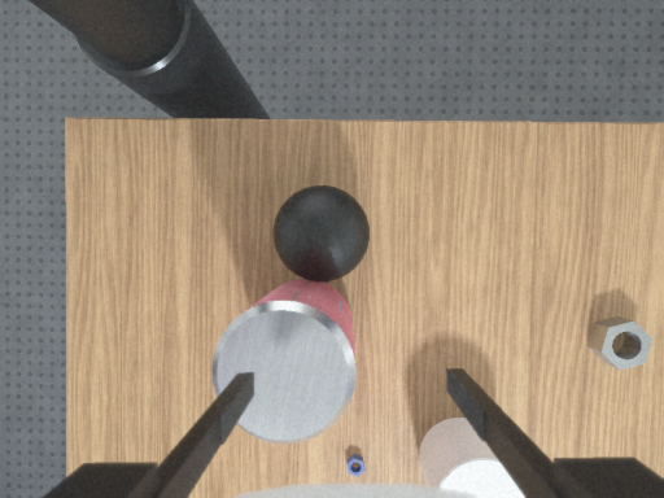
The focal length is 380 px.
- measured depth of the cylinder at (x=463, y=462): 24 centimetres
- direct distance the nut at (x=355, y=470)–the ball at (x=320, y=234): 20 centimetres
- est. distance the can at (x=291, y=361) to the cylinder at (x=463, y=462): 14 centimetres
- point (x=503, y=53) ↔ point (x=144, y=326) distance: 115 centimetres
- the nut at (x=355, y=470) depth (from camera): 30 centimetres
